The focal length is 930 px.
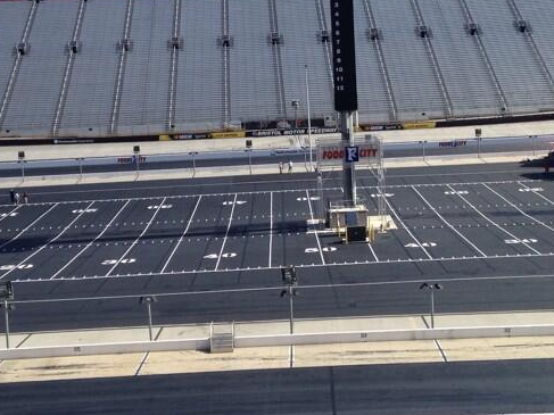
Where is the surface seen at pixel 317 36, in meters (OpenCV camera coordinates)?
(3.41, -14.20, 76.86)

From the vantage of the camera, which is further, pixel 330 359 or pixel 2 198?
pixel 2 198

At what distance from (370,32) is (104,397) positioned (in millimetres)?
61321

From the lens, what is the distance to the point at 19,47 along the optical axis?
7708cm

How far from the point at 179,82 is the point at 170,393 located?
5560 centimetres

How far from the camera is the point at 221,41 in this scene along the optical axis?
254ft

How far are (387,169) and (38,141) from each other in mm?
27328

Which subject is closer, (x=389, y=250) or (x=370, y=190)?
(x=389, y=250)

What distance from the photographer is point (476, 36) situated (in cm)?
7678

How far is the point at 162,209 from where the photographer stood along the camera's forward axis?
47.2 m

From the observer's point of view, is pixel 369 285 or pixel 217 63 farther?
pixel 217 63

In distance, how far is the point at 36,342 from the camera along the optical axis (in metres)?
24.4

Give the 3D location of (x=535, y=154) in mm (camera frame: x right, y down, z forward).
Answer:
(16413, -3404, 58719)

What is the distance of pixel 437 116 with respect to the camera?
7019cm

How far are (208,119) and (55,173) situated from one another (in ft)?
48.5

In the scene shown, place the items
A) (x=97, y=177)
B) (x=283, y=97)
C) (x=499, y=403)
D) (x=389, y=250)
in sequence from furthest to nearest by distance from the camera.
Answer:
1. (x=283, y=97)
2. (x=97, y=177)
3. (x=389, y=250)
4. (x=499, y=403)

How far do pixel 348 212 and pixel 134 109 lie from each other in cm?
3793

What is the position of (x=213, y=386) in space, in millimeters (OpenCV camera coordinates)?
(-1371, 3846, 20263)

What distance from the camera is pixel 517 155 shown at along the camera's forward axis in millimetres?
58714

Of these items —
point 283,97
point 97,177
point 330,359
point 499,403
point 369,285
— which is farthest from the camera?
point 283,97

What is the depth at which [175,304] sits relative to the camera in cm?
2836

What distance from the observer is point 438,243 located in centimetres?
3555

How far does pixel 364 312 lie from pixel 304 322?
1.95 metres
